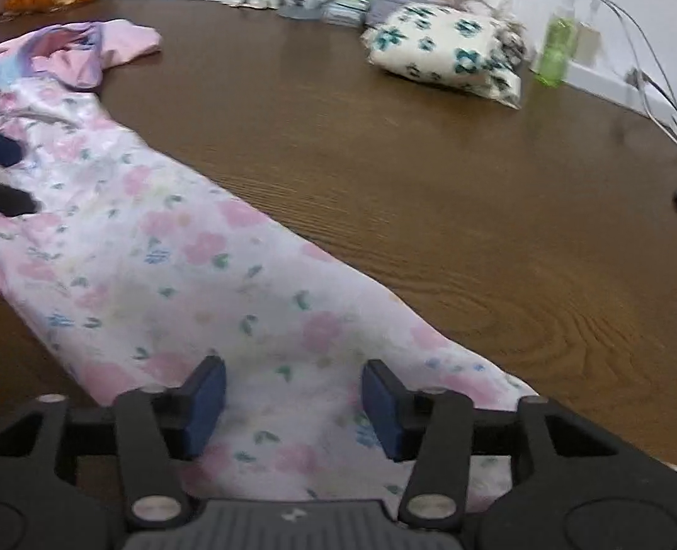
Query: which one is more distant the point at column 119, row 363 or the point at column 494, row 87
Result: The point at column 494, row 87.
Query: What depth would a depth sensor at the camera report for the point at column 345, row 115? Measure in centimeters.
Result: About 35.6 cm.
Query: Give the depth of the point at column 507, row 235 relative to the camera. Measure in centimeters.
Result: About 26.2 cm.
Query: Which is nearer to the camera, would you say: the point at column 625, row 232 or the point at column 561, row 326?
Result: The point at column 561, row 326.
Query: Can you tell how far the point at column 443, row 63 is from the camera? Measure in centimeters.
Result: About 39.5 cm.
